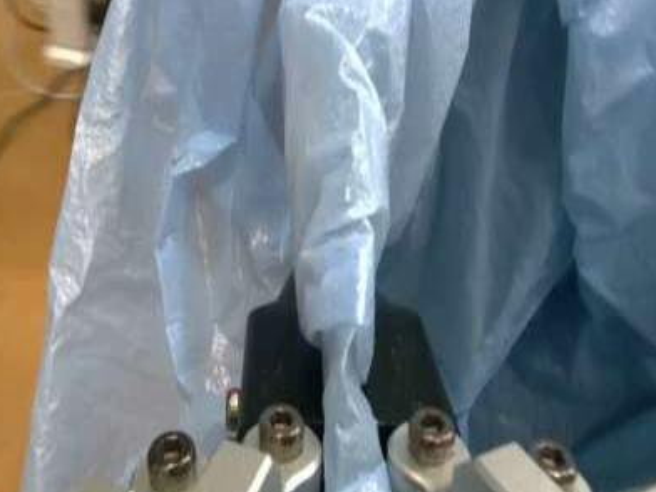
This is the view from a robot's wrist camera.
- Could you figure out which of the spot at pixel (x=20, y=12) and the spot at pixel (x=4, y=430) is farther away? Answer in a sentence.
- The spot at pixel (x=20, y=12) is the more distant one.
- What distance is the spot at pixel (x=56, y=71) from the camera at, in cm? Answer in a sentence.
- It's roughly 101.5 cm from the lens.
- Please tell me the depth of the spot at pixel (x=35, y=332) as seen from the camera. (Unit: cm) Tell me briefly.
- Roughly 66.5 cm.
- How much distance separates the camera from the spot at pixel (x=41, y=10), in cm? Tell me briefly.
- Close to 114.0 cm.
